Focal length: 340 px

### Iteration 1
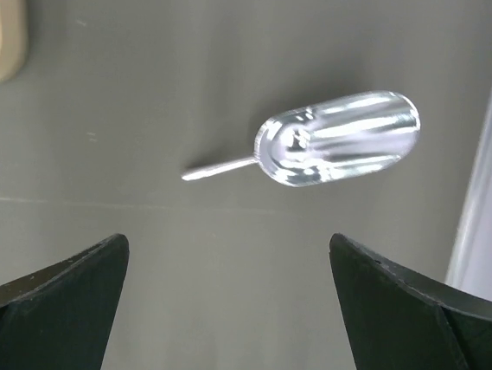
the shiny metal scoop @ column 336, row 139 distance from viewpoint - 10.8 inches

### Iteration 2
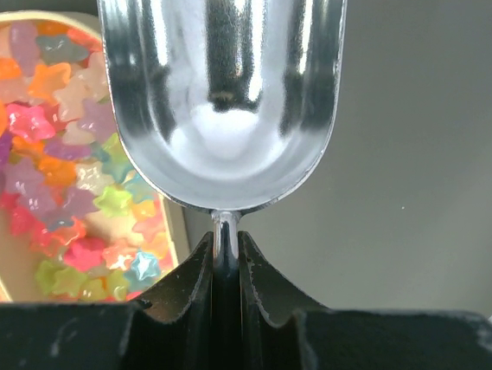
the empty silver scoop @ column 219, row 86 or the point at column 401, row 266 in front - the empty silver scoop @ column 219, row 86
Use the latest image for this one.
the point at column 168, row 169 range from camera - 4.0 inches
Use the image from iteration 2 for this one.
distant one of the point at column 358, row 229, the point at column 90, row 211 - the point at column 358, row 229
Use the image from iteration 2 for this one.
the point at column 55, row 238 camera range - 7.9 inches
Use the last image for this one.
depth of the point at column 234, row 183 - 4.0 inches
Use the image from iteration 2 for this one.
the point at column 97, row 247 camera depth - 8.0 inches
